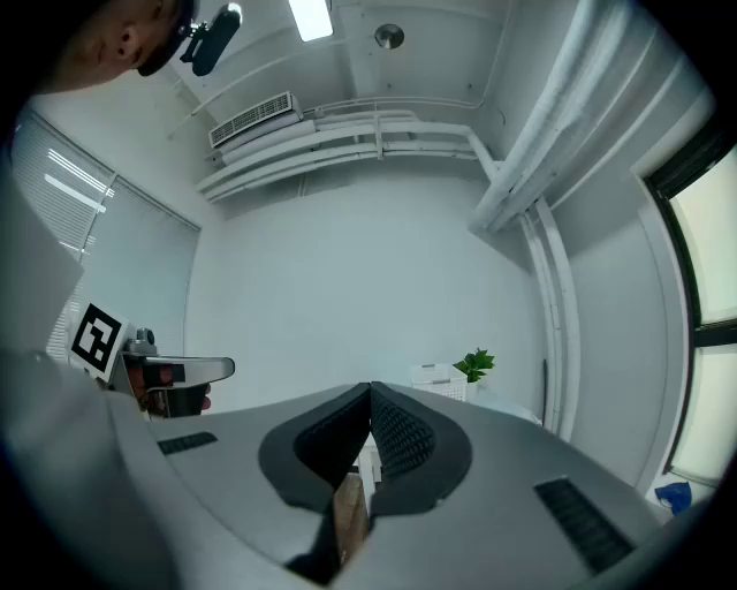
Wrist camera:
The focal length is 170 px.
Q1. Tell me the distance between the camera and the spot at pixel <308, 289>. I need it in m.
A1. 1.44 m

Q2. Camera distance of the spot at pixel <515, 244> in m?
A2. 1.33 m

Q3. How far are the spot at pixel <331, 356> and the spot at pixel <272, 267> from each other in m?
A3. 1.00 m

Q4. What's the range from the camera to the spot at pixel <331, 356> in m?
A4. 1.31 m

